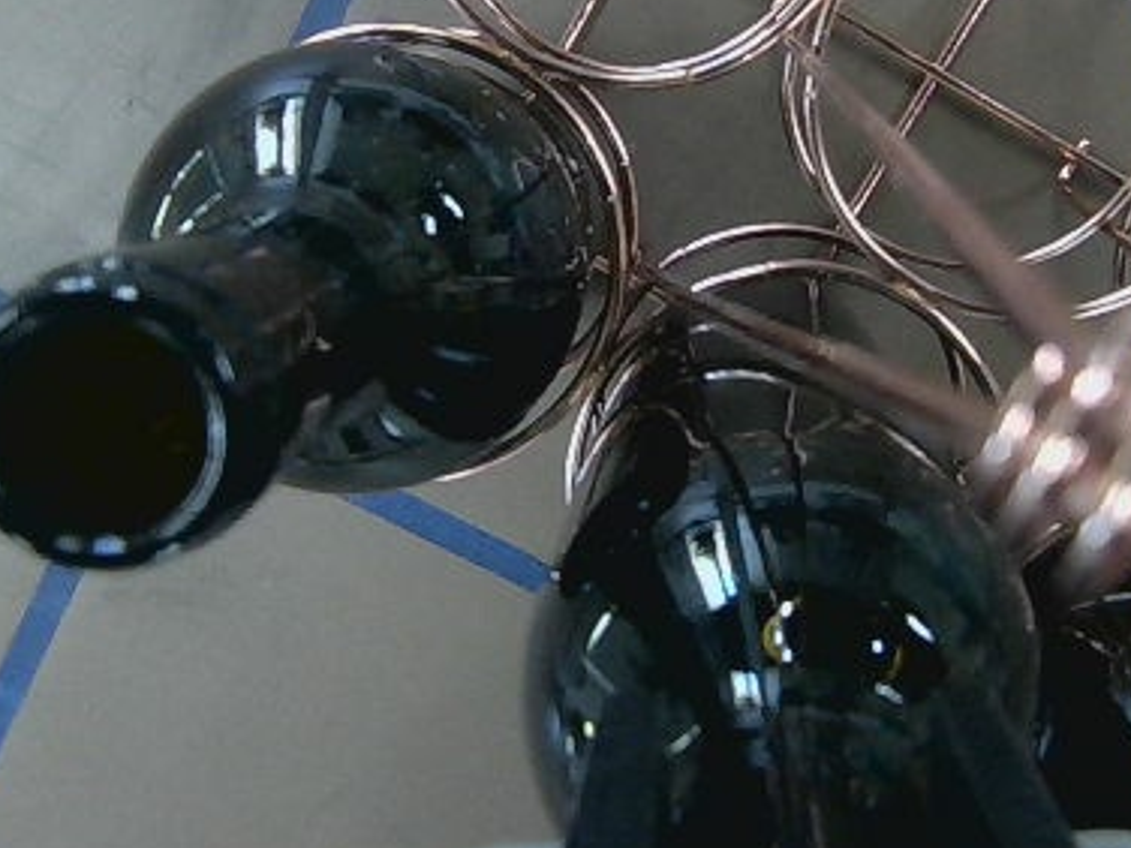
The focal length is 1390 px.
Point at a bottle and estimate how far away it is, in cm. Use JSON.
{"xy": [362, 272], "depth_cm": 17.5}
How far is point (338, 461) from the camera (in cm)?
20.8
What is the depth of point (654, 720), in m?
0.151
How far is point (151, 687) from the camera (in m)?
0.396
